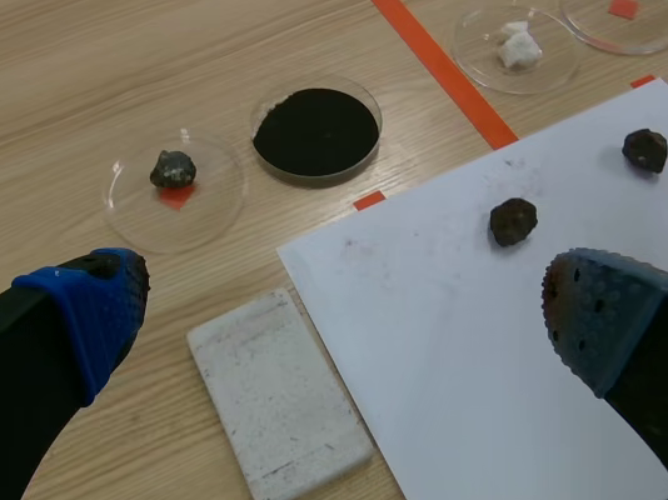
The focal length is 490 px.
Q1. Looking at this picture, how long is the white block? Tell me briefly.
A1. 10 centimetres.

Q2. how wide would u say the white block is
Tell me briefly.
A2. Maybe 6 centimetres.

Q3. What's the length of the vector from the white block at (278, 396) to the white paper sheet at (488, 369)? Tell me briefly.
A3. 11 centimetres or so.

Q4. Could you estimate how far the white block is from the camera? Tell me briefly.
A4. It's about 25 centimetres away.

